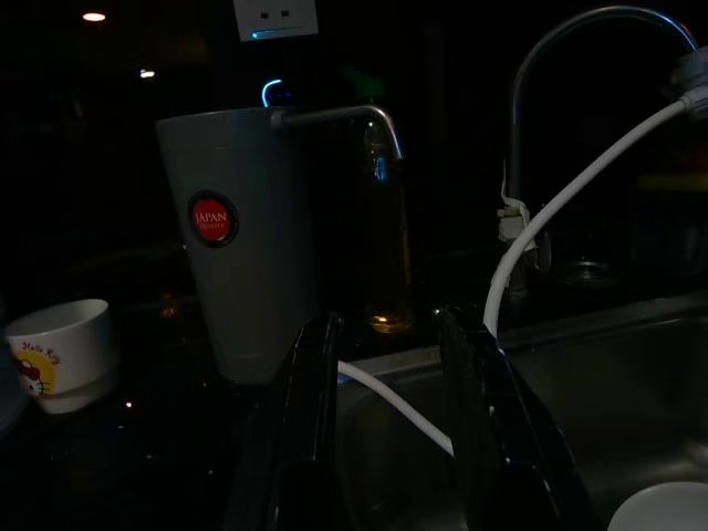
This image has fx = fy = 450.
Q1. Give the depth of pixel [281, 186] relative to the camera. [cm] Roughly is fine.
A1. Around 37 cm.

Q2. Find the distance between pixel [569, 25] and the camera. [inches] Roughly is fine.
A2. Around 16 in.

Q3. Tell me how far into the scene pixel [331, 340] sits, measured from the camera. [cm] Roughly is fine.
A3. Around 9 cm.

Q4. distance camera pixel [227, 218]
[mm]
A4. Around 364 mm.

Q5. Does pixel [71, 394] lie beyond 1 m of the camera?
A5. No.

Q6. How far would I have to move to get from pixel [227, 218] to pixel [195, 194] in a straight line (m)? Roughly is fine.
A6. Around 0.03 m.

